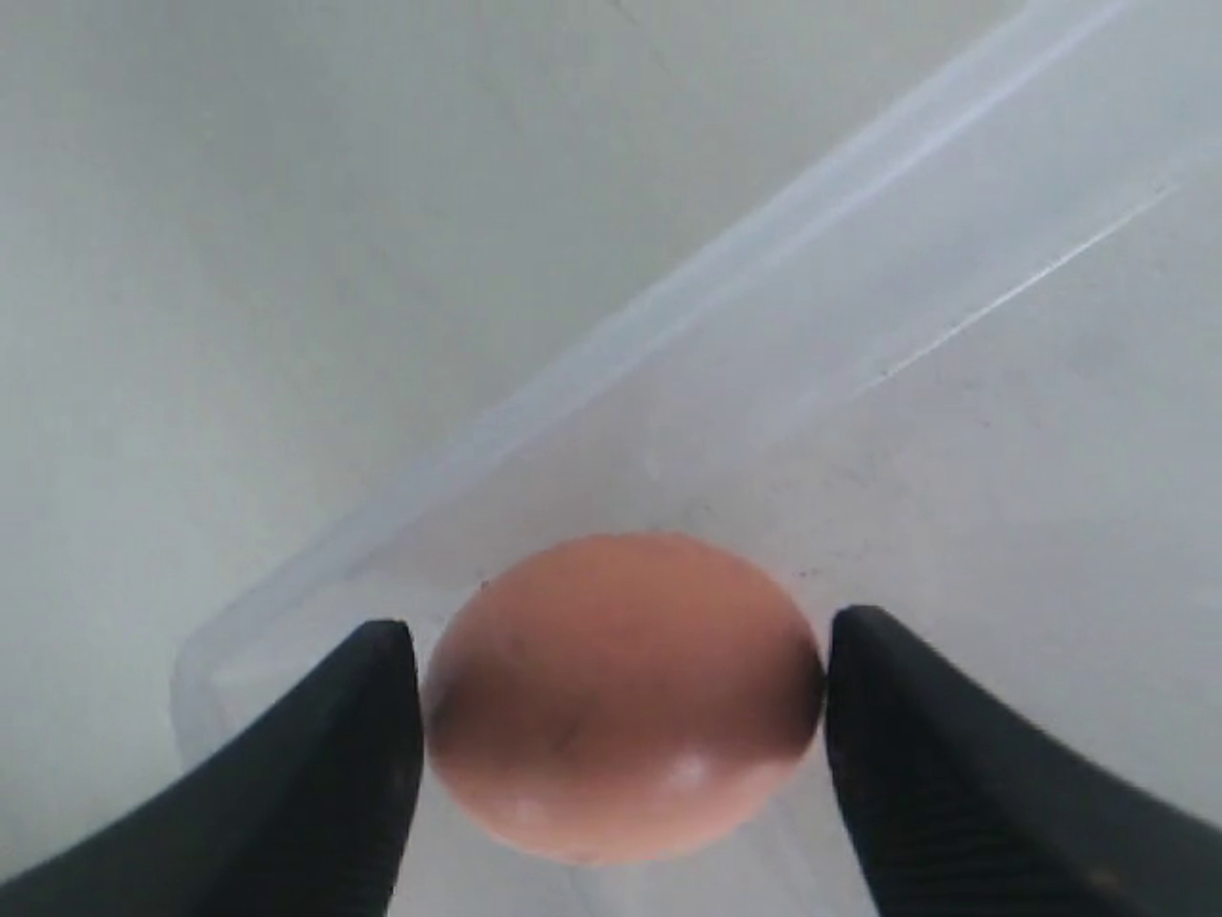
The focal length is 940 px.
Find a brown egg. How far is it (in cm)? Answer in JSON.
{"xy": [625, 688], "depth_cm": 10.9}
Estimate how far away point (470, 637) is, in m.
0.119
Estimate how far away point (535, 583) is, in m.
0.119
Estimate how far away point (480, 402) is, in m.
0.178
